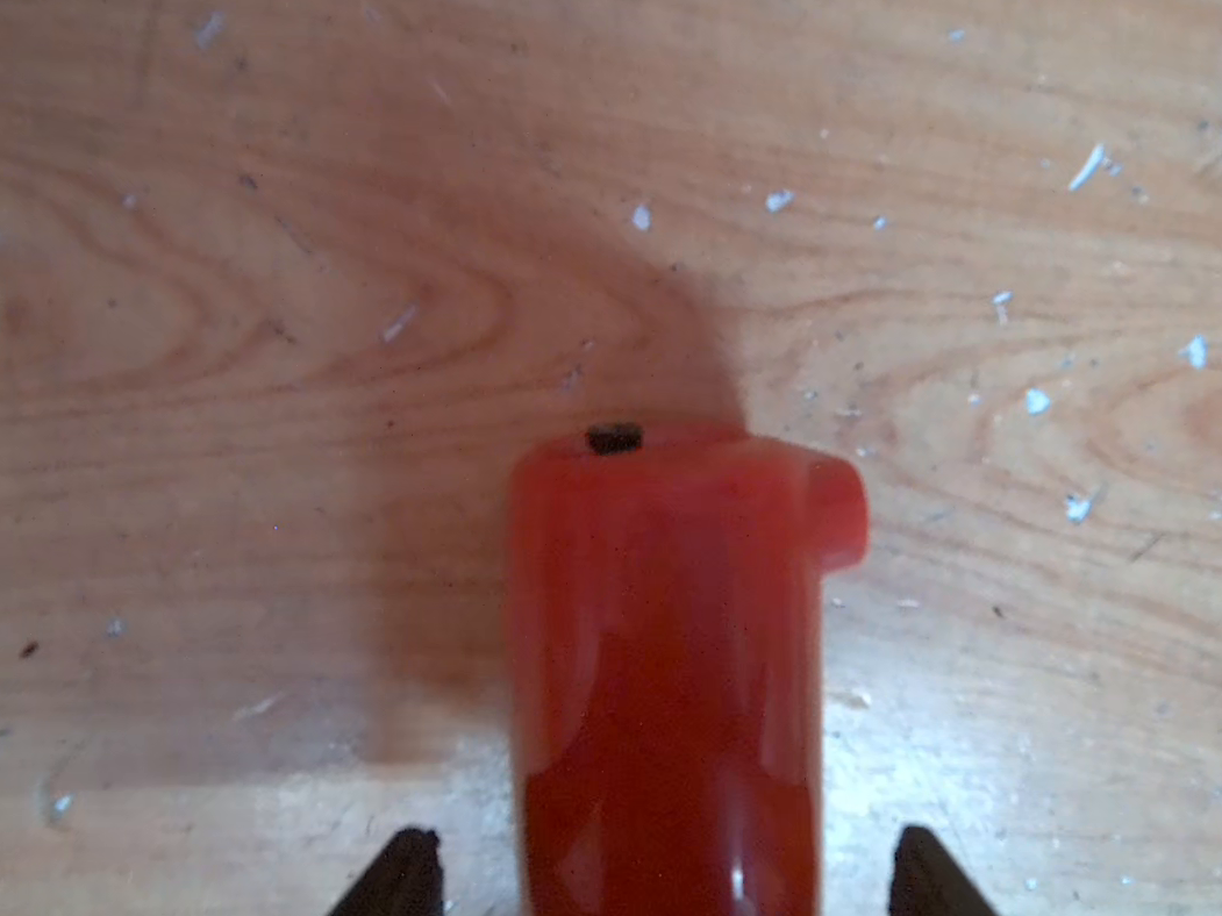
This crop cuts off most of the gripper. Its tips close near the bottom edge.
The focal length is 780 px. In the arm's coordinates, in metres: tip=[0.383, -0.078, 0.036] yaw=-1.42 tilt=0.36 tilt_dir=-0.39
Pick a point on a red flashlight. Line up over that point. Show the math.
Red flashlight: pixel (665, 716)
Going straight down, the gripper lands at: (659, 864)
Offset right in the image: about -0.002 m
Offset up in the image: about 0.027 m
Image right, in the arm's axes = (cos(yaw), sin(yaw)) = (cos(-1.42), sin(-1.42)) = (0.150, -0.989)
Image up, in the arm's axes = (-sin(yaw), cos(yaw)) = (0.989, 0.150)
Move = offset right * image right + offset up * image up = -0.002 * (0.150, -0.989) + 0.027 * (0.989, 0.150) = (0.026, 0.006) m
Target = tip + move = (0.383, -0.078) + (0.026, 0.006) = (0.409, -0.072) m
Distance to move = sqrt(0.026^2 + 0.006^2) = 0.027 m
Lined up before moving (within 0.02 m)? 0.027 >= 0.02, so no
